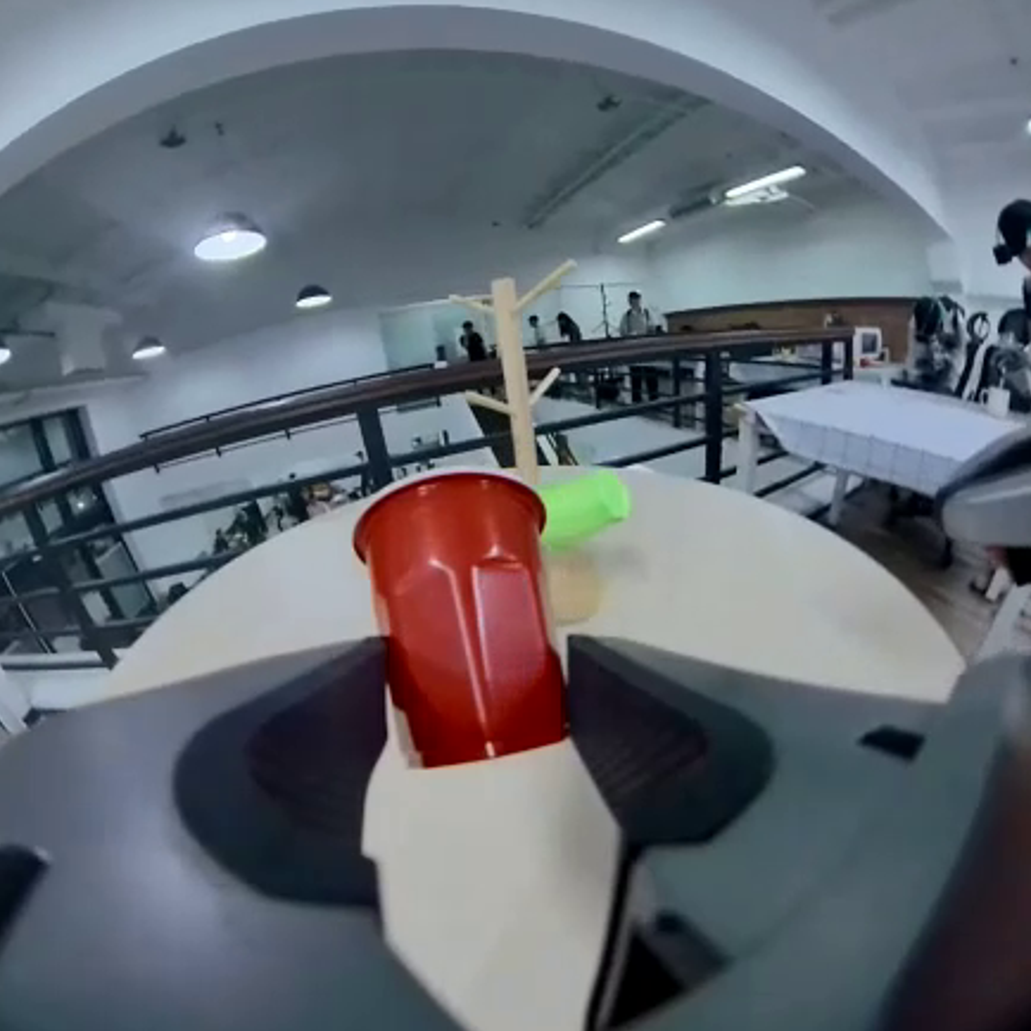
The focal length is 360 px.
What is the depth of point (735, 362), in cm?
237.7
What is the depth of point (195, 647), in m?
0.36
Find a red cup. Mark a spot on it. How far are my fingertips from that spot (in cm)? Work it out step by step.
Where the fingertips would meet: pixel (503, 628), depth ≈ 11.0 cm
Red cup: pixel (464, 611), depth ≈ 9.2 cm
Ahead = object depth - fingertip depth = 9.2 - 11.0 = -1.8 cm
Right of the fingertips ≈ -1.2 cm
Down from the fingertips ≈ -1.4 cm
Straight-line distance = √(ahead² + right² + down²) = √((-1.8)² + (-1.2)² + (-1.4)²) = 2.6 cm
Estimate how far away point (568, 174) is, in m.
4.15
